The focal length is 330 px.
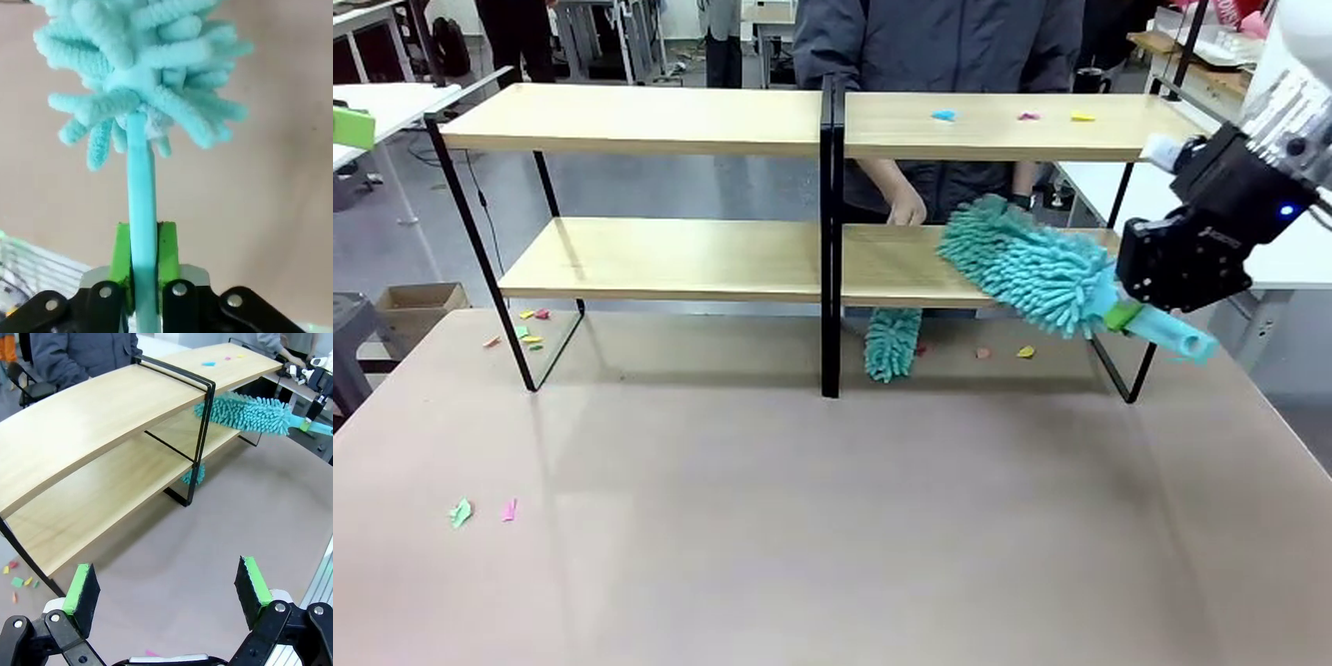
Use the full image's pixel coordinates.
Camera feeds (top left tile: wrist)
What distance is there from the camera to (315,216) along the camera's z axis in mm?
345

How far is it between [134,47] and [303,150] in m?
0.274

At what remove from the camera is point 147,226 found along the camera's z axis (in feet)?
0.378

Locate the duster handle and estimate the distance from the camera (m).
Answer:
(139, 169), 0.115 m

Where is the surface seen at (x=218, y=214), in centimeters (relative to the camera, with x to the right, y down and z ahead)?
(6.3, 5.7, 38.9)

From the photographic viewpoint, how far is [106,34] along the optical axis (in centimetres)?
9.4

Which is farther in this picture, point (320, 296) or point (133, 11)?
point (320, 296)

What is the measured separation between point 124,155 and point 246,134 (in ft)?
0.507

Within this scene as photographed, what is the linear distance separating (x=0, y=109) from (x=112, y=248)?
0.279 m

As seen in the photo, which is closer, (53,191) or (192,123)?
(192,123)

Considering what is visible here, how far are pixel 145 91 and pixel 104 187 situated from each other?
13.58 inches

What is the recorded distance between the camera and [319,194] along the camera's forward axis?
0.335 meters

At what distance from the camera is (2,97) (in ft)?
1.490

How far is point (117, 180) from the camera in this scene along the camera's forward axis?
426mm

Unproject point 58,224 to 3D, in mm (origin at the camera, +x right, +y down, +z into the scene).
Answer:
(-171, 93, 498)

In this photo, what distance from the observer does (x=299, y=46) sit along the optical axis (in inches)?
11.50

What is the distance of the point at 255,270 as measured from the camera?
398 millimetres

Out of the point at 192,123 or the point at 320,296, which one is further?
the point at 320,296
